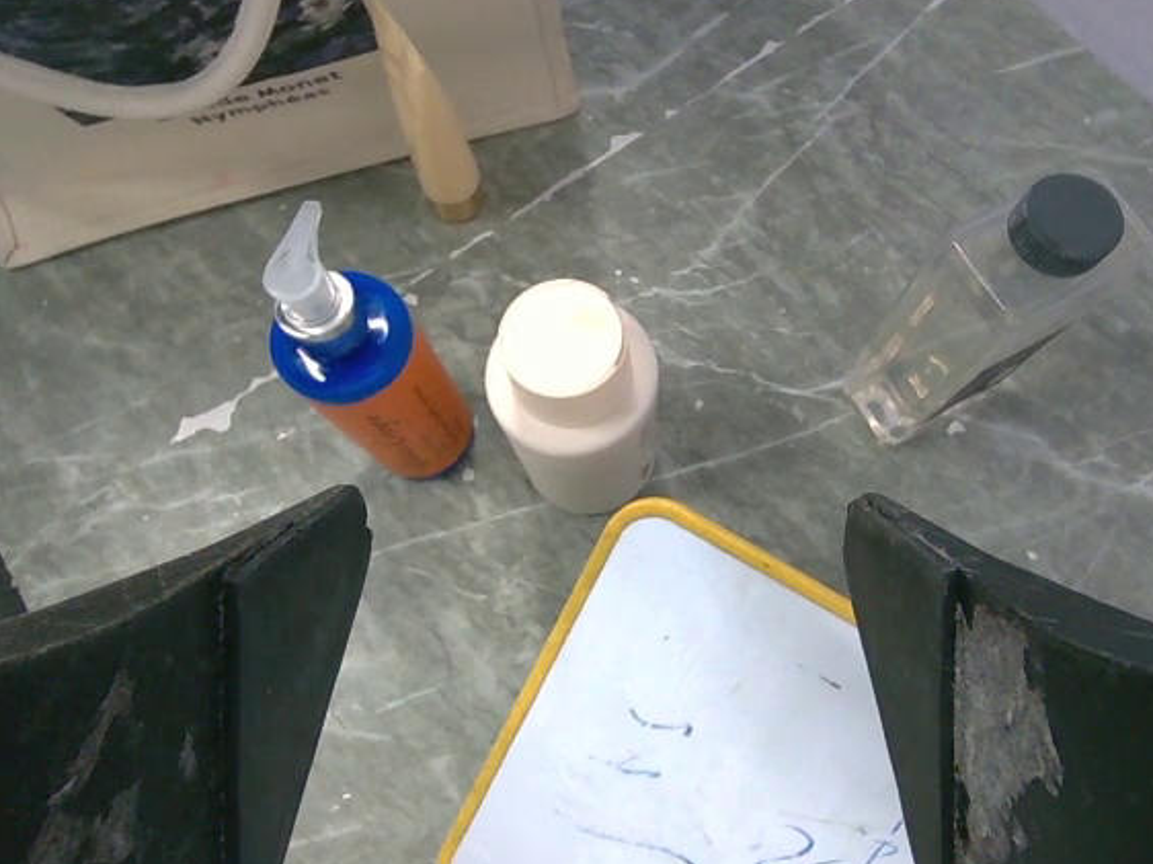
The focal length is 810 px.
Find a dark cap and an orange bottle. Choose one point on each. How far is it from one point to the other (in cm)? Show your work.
Dark cap: pixel (1065, 224), depth ~ 27.9 cm
Orange bottle: pixel (349, 347), depth ~ 30.2 cm
Difference across the image ~ 26.1 cm
Depth difference = 30.2 - 27.9 = 2.3 cm
Distance = sqrt(difference across the image**2 + depth difference**2) = sqrt(26.1**2 + 2.3**2) = 26.2 cm
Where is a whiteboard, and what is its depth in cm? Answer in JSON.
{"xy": [696, 758], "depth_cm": 30.0}
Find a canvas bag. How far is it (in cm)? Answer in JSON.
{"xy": [113, 3], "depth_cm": 34.9}
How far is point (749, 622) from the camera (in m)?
0.284
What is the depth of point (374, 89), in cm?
45.9
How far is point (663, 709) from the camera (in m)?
0.300
